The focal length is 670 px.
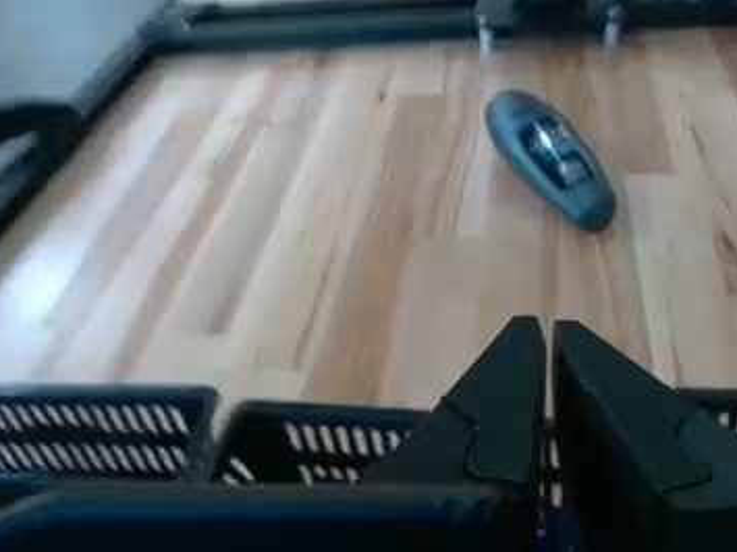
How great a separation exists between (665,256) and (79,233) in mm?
383

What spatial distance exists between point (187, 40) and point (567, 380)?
655 mm

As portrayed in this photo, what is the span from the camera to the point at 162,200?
1.646ft

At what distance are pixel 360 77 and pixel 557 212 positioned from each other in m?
0.25

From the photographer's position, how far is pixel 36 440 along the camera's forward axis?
13.06 inches

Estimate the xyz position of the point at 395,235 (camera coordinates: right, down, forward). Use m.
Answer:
(0.018, -0.026, 0.424)

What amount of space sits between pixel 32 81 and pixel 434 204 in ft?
9.46

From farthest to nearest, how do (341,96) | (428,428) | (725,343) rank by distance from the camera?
(341,96) → (725,343) → (428,428)

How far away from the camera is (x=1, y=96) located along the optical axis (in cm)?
282.8

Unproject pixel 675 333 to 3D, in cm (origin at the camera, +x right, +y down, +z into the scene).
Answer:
(15.7, 3.0, 32.5)

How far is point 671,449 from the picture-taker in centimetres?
6.2

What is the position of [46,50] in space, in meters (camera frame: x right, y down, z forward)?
(-1.352, -0.967, 3.086)

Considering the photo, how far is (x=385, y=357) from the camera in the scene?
14.00 inches

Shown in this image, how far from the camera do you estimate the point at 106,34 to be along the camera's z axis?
123.04 inches

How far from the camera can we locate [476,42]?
1.942ft

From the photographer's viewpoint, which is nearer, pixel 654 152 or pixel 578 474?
pixel 578 474

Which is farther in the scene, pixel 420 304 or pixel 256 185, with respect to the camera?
pixel 256 185

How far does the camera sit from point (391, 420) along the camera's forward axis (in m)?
0.26

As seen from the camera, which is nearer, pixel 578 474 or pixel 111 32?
pixel 578 474

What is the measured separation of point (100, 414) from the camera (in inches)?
12.32

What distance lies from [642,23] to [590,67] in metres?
0.08

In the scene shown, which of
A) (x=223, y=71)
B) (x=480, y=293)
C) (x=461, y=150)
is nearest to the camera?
(x=480, y=293)

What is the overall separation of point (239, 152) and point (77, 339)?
18.4 centimetres
